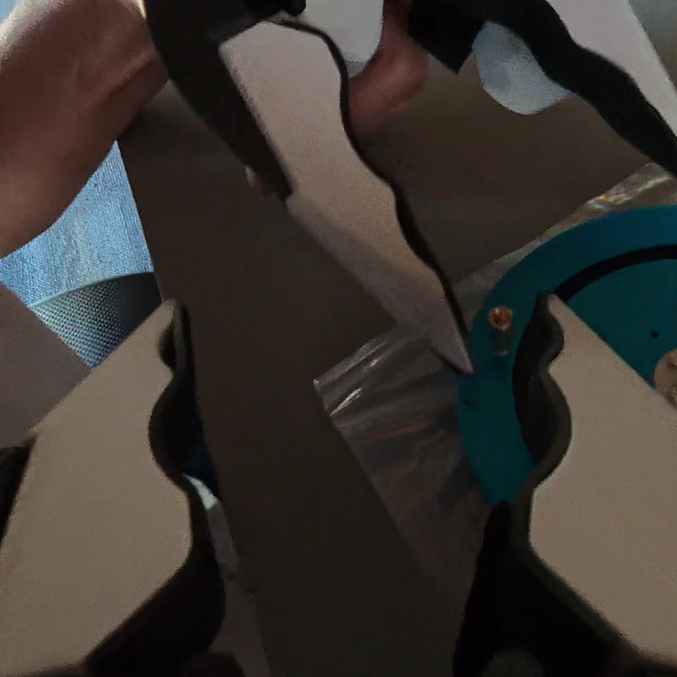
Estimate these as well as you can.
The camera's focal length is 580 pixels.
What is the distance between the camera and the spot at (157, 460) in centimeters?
roughly 8.6 centimeters
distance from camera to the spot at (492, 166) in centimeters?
roughly 23.4 centimeters
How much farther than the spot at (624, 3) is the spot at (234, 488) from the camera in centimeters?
roughly 5.4 centimeters
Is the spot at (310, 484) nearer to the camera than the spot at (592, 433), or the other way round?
the spot at (592, 433)
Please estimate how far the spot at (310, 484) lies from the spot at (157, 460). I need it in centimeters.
roughly 10.9 centimeters
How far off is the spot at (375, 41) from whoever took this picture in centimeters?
roughly 18.1 centimeters
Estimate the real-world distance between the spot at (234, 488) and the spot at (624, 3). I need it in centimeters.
roughly 17.9 centimeters
